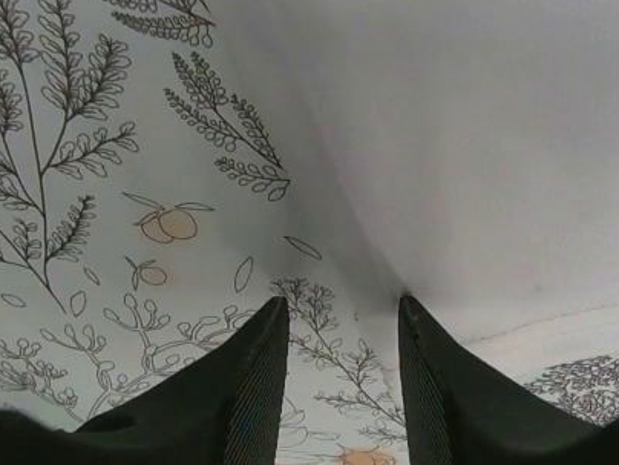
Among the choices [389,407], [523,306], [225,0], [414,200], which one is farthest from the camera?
[389,407]

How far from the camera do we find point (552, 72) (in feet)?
0.356

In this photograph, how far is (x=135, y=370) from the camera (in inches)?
7.34

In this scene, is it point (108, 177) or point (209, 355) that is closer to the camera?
point (209, 355)

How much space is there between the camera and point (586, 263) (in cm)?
14.3

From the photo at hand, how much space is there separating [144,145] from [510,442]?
9.3cm

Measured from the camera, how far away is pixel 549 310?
0.513ft

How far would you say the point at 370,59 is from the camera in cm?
10.9

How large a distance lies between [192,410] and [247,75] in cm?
6.2

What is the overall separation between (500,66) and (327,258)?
0.202 ft

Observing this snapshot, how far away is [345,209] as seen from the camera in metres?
0.135

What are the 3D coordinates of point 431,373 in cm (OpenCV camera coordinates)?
(1.9, 2.2, 9.4)

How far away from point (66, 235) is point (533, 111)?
0.358 ft

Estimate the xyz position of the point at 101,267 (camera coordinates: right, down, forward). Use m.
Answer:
(-0.052, 0.009, 0.154)

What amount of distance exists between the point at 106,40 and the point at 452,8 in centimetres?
6.2

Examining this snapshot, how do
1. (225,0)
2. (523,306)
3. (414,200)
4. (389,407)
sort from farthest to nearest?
1. (389,407)
2. (523,306)
3. (414,200)
4. (225,0)

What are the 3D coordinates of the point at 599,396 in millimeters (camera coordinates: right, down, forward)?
(92, 52, 184)

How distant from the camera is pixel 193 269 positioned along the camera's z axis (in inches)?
6.01

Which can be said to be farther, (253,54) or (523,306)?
(523,306)

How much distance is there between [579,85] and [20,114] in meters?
0.109

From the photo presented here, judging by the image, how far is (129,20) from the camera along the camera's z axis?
107mm

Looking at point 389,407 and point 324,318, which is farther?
point 389,407

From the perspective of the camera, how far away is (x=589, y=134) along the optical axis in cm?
11.7
